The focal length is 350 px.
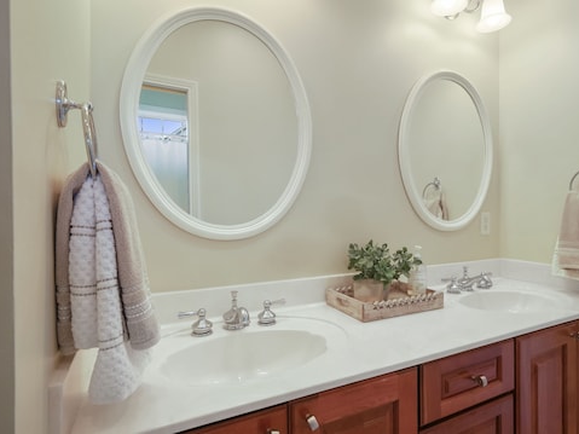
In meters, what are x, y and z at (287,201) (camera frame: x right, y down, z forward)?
(0.00, -0.06, 1.29)

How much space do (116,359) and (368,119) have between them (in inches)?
48.4

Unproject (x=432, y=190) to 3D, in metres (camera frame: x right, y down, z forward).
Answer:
(0.69, -0.13, 1.61)

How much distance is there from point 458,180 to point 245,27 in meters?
1.21

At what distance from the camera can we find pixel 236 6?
1.24 metres

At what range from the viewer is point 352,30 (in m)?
1.42

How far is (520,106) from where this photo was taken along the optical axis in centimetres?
166

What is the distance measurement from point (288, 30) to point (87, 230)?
1054mm

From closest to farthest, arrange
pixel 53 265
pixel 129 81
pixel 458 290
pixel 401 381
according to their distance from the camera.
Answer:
1. pixel 53 265
2. pixel 401 381
3. pixel 129 81
4. pixel 458 290

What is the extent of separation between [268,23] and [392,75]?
0.58 metres

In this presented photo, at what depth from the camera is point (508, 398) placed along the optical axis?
987 millimetres

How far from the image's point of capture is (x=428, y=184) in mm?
1598

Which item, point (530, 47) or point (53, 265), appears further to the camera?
point (530, 47)

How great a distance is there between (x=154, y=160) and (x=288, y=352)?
75cm

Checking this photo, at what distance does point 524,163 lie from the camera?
1.64 m

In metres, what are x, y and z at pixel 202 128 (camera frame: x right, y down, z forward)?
(-0.29, -0.30, 1.21)

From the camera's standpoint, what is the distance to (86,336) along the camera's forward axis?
618mm

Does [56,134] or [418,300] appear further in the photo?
[418,300]

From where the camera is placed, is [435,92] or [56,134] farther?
[435,92]

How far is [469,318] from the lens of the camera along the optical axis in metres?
1.12

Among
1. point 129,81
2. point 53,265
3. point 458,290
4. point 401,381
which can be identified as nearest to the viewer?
point 53,265

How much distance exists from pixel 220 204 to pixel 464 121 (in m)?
1.30

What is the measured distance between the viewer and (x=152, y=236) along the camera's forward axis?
45.2 inches
